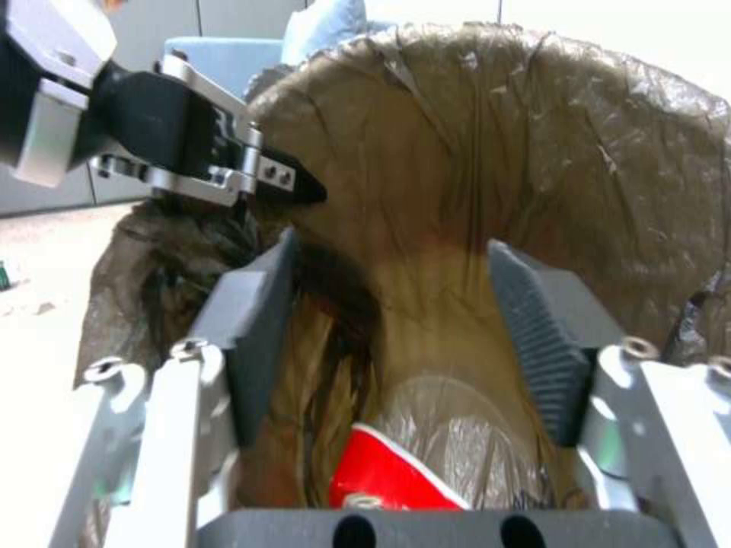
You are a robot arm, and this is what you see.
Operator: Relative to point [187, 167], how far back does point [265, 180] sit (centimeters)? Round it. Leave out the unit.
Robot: 4
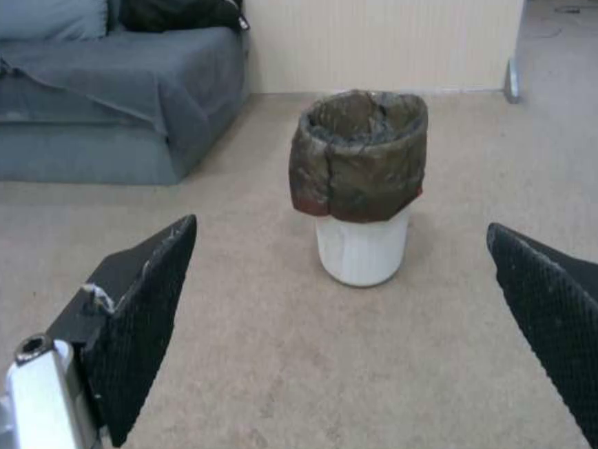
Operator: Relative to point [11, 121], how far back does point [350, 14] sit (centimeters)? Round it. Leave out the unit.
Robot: 38
